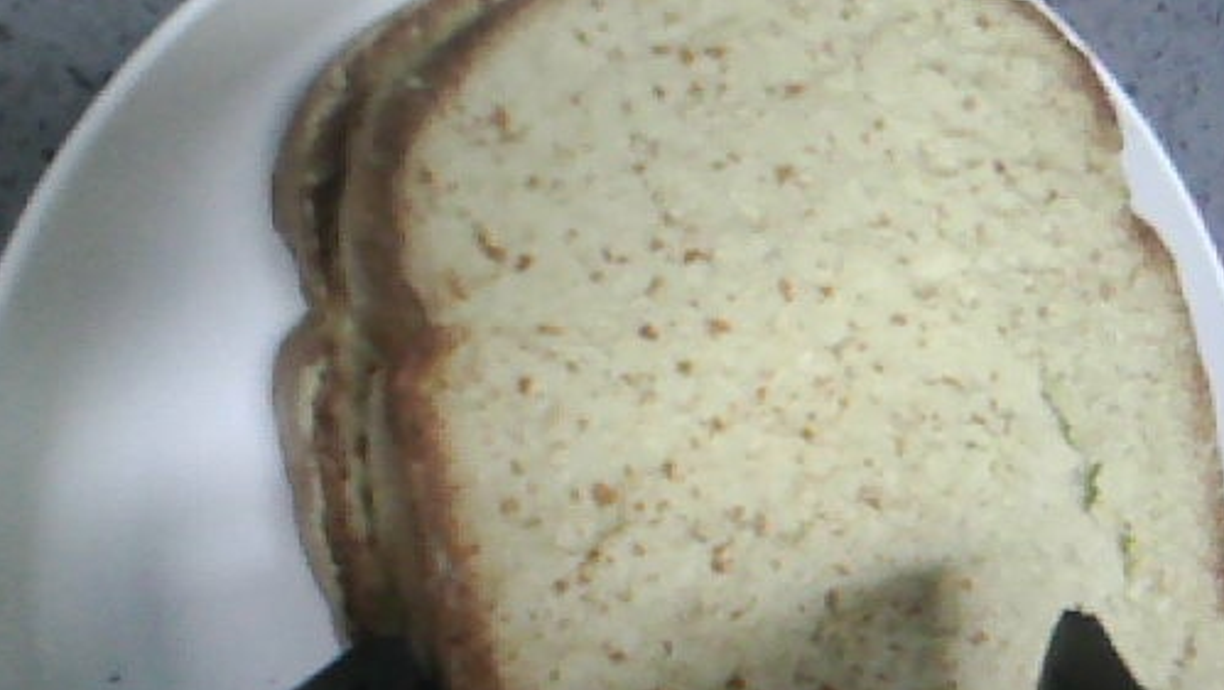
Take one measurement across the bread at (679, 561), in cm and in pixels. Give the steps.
Actual size ≈ 10.9 cm
Opposite edges: (366, 628), (1215, 447)
Apparent size = sqrt((1215 - 366)^2 + (628 - 447)^2) = 868 px
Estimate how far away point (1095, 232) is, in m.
0.152
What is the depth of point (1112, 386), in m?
0.152
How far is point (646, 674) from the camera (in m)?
0.120
